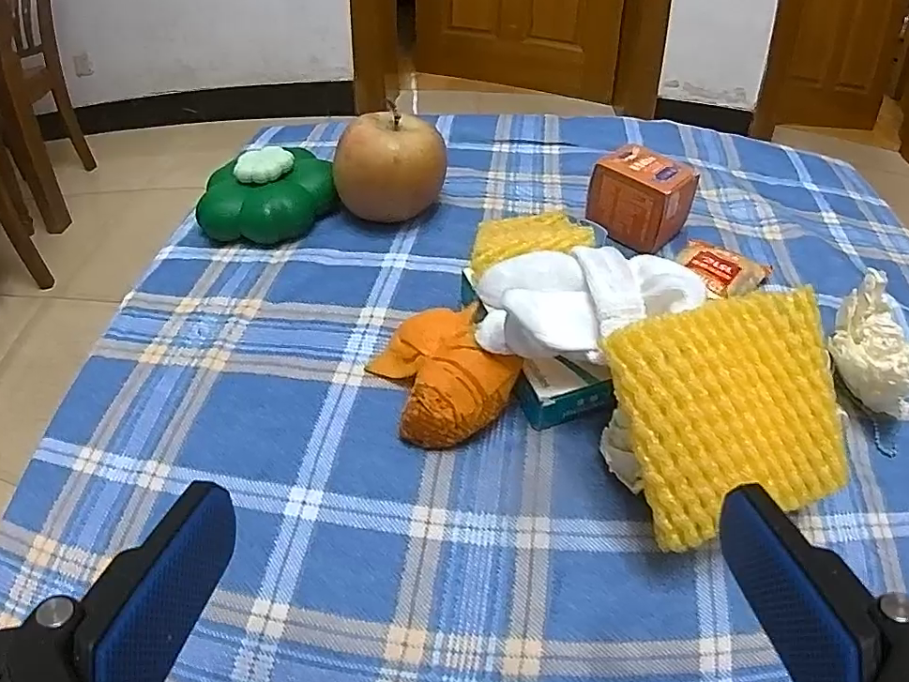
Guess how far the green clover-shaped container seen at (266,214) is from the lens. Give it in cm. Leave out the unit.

31.5

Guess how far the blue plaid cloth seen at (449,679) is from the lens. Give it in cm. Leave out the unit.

15.5

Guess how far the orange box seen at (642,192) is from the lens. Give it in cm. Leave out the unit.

30.6

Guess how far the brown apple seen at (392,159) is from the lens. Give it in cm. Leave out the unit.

30.9

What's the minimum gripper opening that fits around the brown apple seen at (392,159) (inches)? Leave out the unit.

2.6

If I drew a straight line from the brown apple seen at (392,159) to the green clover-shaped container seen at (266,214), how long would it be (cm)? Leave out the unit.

8.0

